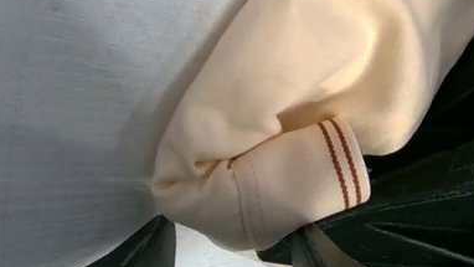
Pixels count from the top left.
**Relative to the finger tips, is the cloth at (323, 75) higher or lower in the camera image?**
higher

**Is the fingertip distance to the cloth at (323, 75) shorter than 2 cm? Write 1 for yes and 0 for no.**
0

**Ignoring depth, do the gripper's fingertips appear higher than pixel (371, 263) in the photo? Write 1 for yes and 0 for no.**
1

